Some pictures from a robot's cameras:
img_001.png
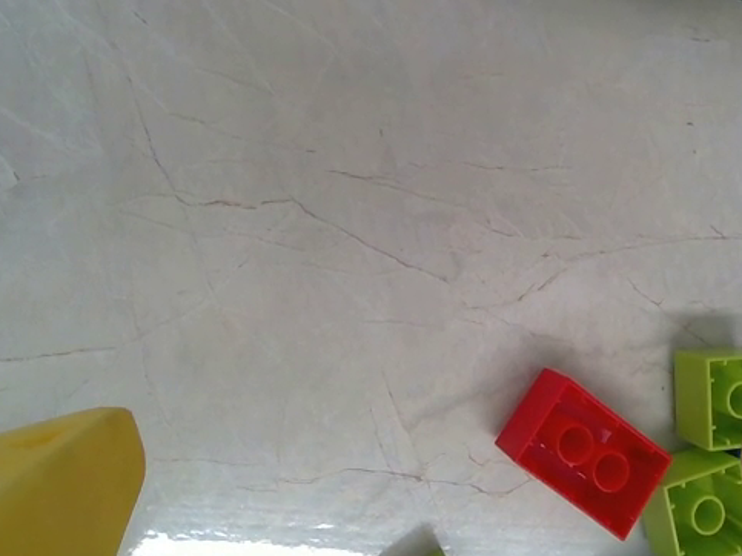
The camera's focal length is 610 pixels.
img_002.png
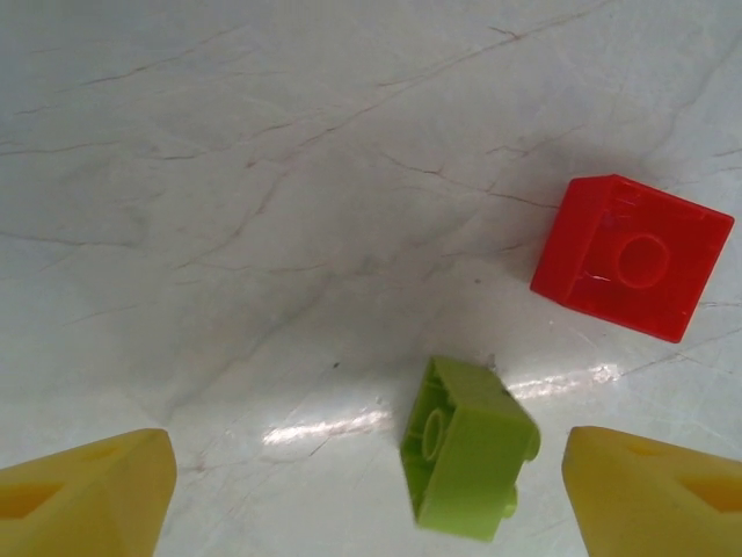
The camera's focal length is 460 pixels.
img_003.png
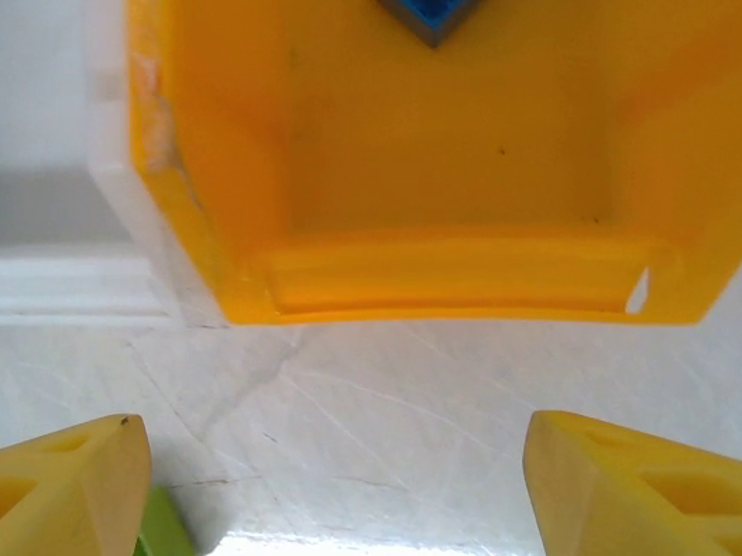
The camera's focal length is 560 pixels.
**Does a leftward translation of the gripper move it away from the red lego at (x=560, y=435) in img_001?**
Yes.

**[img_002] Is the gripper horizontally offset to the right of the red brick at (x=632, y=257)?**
No.

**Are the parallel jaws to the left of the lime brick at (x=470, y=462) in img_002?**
Yes.

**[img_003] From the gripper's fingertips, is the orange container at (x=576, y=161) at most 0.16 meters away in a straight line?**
Yes.

